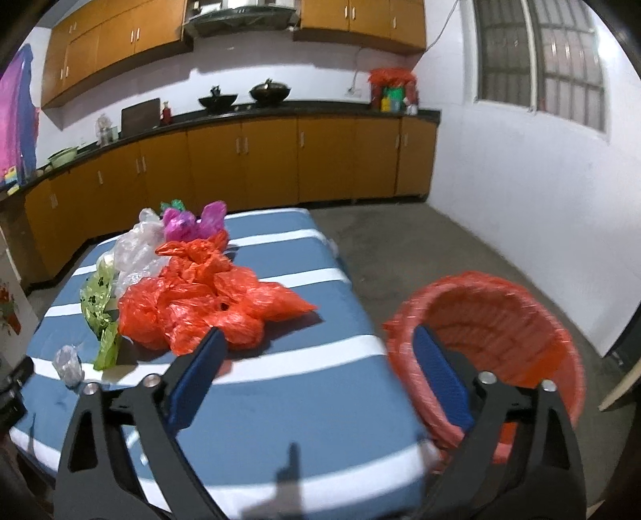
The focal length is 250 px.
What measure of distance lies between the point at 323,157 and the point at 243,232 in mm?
1386

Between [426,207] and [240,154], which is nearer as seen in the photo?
[240,154]

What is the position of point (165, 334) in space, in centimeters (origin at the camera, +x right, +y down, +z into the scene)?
(-16.1, 7.7, 21.2)

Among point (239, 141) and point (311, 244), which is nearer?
point (311, 244)

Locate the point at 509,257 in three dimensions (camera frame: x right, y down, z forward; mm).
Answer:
(1236, -19, 1266)

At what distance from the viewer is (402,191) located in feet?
6.45

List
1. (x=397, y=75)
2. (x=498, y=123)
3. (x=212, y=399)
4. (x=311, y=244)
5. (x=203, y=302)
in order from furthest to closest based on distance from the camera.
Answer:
(x=397, y=75) → (x=498, y=123) → (x=311, y=244) → (x=203, y=302) → (x=212, y=399)

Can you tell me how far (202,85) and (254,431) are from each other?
2351 mm

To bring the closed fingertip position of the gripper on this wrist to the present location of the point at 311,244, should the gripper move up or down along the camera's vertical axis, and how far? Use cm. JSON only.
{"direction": "up", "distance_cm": 6.4}

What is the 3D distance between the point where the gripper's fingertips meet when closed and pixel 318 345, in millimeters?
129

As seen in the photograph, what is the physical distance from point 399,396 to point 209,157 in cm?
171.3

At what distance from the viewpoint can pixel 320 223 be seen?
1683mm

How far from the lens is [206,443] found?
0.15 metres

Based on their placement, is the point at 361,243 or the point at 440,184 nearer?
the point at 361,243

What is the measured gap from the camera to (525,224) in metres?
1.10

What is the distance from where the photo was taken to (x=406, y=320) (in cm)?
26.8

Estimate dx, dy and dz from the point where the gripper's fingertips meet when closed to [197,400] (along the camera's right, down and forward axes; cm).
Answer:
(-4.6, 1.5, -5.8)

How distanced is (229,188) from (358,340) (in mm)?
1630

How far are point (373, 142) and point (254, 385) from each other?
1.84m

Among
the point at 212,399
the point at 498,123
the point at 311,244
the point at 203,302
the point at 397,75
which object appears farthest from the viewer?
the point at 397,75

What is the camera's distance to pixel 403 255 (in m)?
1.35

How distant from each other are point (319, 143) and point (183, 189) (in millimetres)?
1023

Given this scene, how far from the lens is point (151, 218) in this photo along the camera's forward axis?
35.2 centimetres

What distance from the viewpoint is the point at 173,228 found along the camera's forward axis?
1.045ft

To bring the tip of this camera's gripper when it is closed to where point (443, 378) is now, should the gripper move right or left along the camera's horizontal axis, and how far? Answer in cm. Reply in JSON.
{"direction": "right", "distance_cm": 4.3}

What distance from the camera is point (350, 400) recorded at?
7.54 inches

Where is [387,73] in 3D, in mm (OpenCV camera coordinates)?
(608, -1692, 1701)
